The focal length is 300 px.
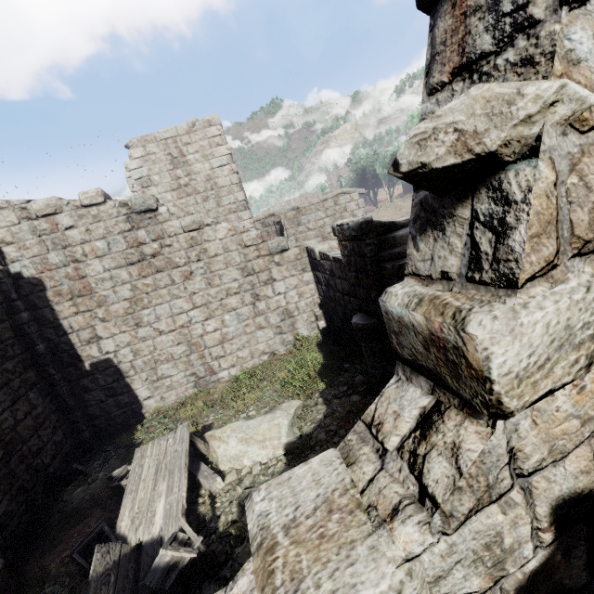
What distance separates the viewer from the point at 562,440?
4.69 ft

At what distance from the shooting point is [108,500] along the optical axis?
6629mm

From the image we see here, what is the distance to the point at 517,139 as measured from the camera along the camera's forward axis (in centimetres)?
117

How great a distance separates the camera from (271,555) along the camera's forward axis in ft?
4.68

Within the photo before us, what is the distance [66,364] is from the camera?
8.99 meters

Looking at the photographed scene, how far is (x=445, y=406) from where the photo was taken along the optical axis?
1.55 m

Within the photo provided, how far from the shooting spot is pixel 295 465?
5.59 m

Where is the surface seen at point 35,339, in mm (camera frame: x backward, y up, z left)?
(-8469, -1204, 7450)

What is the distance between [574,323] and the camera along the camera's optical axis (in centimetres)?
127

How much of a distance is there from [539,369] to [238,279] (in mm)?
9289

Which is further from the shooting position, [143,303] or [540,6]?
[143,303]

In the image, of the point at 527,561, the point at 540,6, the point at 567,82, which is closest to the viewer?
the point at 567,82

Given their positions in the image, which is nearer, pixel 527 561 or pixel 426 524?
pixel 426 524

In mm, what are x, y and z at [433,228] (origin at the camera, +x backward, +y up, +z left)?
(-1651, 379, -761)

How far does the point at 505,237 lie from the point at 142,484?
7.03m

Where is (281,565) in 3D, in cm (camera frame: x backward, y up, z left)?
(-137, -124, 7)

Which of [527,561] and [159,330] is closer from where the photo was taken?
[527,561]

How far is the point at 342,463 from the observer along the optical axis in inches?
70.8

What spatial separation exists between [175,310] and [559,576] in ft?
31.7

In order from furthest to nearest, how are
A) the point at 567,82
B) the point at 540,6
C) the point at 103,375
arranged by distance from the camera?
the point at 103,375
the point at 540,6
the point at 567,82

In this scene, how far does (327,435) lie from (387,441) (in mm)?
4827

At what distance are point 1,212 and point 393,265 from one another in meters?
10.3

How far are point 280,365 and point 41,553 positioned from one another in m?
6.44
